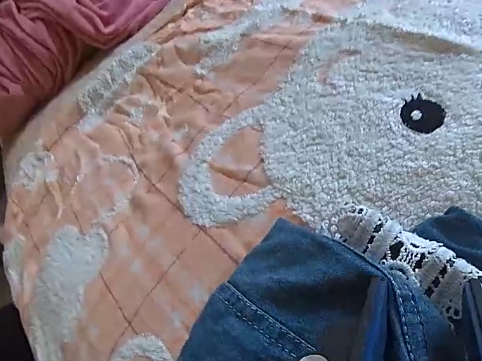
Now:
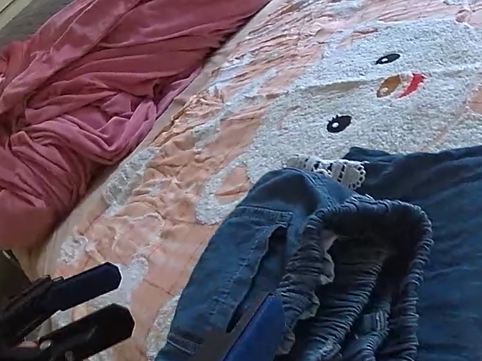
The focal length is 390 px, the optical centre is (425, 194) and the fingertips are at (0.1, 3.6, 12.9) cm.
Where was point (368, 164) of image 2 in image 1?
out of view
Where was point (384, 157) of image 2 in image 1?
out of view
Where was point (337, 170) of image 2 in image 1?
[432, 271]
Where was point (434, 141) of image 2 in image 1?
out of view
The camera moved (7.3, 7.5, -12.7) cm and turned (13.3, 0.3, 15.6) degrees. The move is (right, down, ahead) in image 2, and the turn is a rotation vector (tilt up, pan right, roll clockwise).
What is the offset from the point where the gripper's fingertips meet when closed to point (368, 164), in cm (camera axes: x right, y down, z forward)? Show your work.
In image 1: out of view, so can't triangulate
Depth by eye ≈ 25.5 cm
Right of the camera = (x − centre x) × depth ÷ focal length = (368 − 425) × 25.5 ÷ 390 = -3.7 cm
Down from the camera = (y − centre y) × depth ÷ focal length = (164 − 194) × 25.5 ÷ 390 = -2.0 cm
From the fingertips = (right, down, depth) − fingertips = (-3.7, -2.0, 25.5) − (0.1, 3.6, 12.9) = (-3.8, -5.6, 12.6) cm
Would closing now pinch that exact spot? no
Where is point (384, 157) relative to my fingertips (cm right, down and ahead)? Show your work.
In image 1: out of view, so can't triangulate
Depth by eye ≈ 27.4 cm
Right of the camera = (x − centre x) × depth ÷ focal length = (384 − 425) × 27.4 ÷ 390 = -2.9 cm
Down from the camera = (y − centre y) × depth ÷ focal length = (157 − 194) × 27.4 ÷ 390 = -2.6 cm
From the fingertips = (right, down, depth) − fingertips = (-2.9, -2.6, 27.4) − (0.1, 3.6, 12.9) = (-3.0, -6.2, 14.5) cm
Would closing now pinch that exact spot? no
